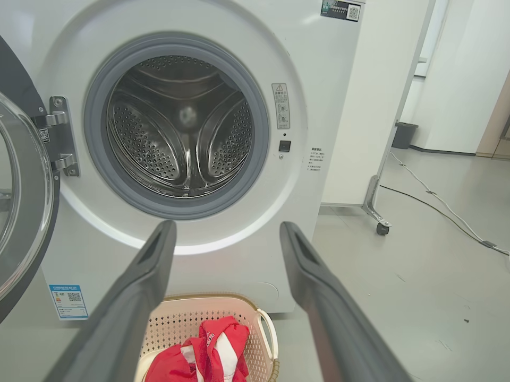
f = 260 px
Depth to the grey rubber seal, please. In mm, please. Answer in JSON. -> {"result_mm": 413}
Where along the depth axis is the white washing machine @ (150,145), counting from the camera, in mm? Answer in JSON. -> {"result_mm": 801}
Tell me if the grey rubber seal would slide into a 600 mm opening without touching the sides. Answer in JSON. -> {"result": true}
